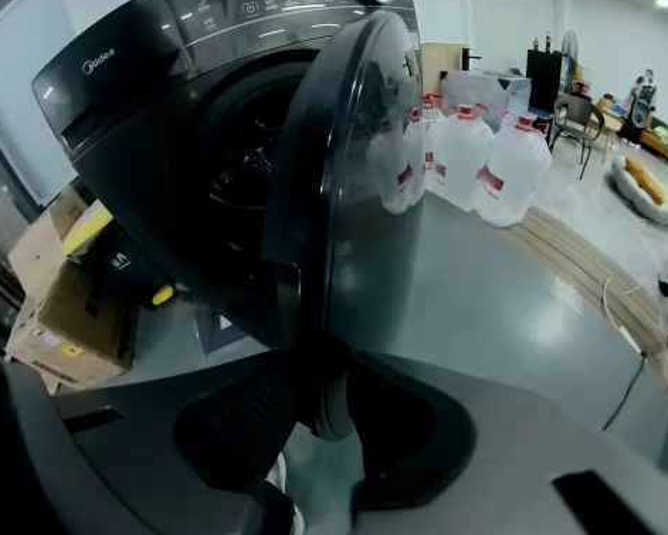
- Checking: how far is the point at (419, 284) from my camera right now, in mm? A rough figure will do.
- 762 millimetres
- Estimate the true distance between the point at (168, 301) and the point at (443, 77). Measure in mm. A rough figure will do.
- 2239 millimetres
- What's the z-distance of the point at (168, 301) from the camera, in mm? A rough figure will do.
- 924 millimetres
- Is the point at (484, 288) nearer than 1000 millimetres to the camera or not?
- yes
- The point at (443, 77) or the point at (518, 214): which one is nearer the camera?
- the point at (518, 214)
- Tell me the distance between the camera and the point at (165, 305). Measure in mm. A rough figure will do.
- 917 millimetres
